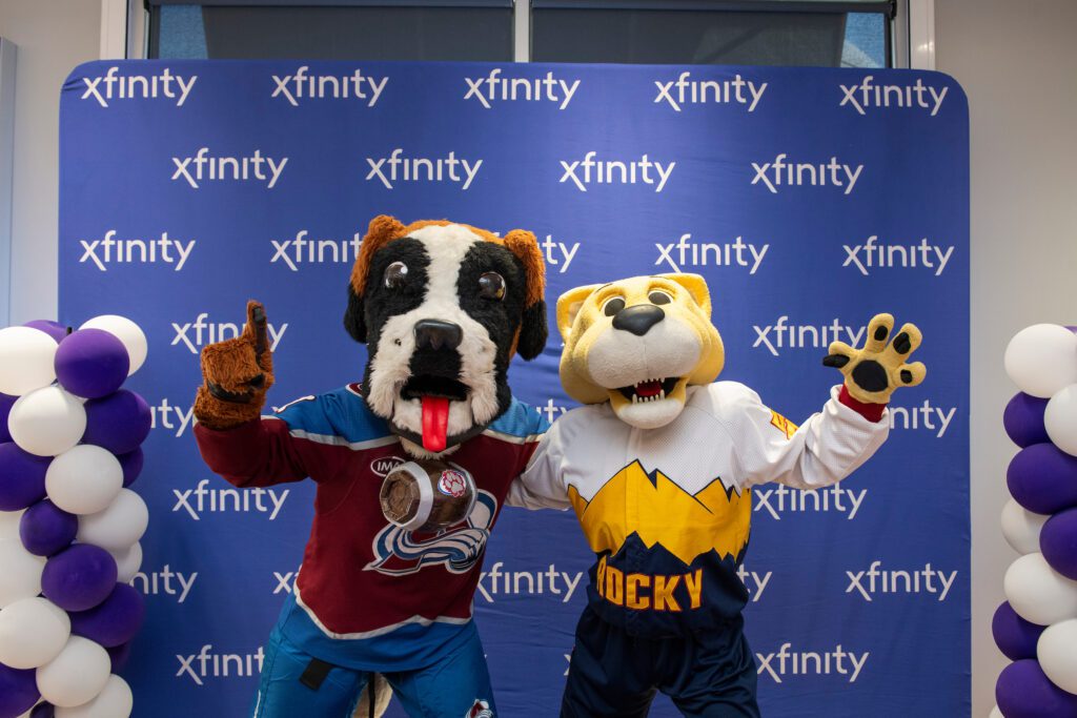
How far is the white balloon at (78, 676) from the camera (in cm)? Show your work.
Edge pixels: (47, 701), (103, 647)
Physical span ~ 20.8 cm
Apparent span = sqrt((103 - 47)**2 + (701 - 647)**2) = 78 px
Focal length ~ 830 px
Distance = focal length * physical span / apparent span = 830 * 20.8 / 78 = 221.3 cm
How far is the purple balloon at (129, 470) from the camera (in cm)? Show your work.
Edge pixels: (130, 452), (129, 486)
Physical span ~ 9.8 cm
Apparent span = sqrt((130 - 129)**2 + (486 - 452)**2) = 34 px
Distance = focal length * physical span / apparent span = 830 * 9.8 / 34 = 239.2 cm
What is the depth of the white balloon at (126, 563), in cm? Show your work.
Edge pixels: (130, 546), (130, 582)
Physical span ~ 10.3 cm
Apparent span = 582 - 546 = 36 px
Distance = focal length * physical span / apparent span = 830 * 10.3 / 36 = 237.5 cm
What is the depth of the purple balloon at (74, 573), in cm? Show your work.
Edge pixels: (41, 577), (117, 577)
Physical span ~ 20.0 cm
Apparent span = 117 - 41 = 76 px
Distance = focal length * physical span / apparent span = 830 * 20.0 / 76 = 218.4 cm
